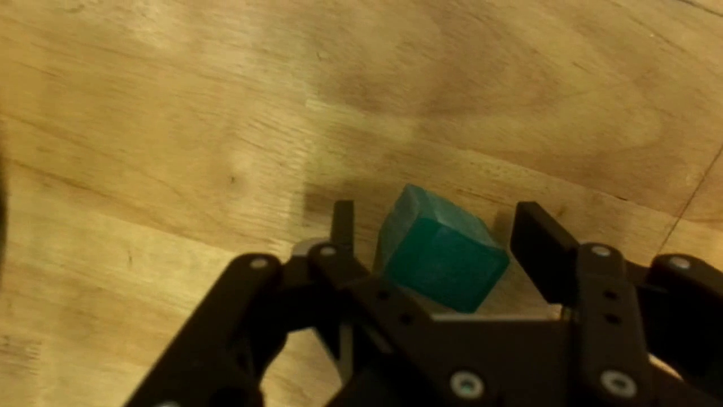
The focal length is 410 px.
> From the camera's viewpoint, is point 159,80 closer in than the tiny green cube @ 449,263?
no
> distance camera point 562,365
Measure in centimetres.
approx. 8cm
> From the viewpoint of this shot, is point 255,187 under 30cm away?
yes
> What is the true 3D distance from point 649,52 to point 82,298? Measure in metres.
approx. 0.27m
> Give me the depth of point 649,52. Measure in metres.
approx. 0.16m
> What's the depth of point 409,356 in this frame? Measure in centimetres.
approx. 7cm
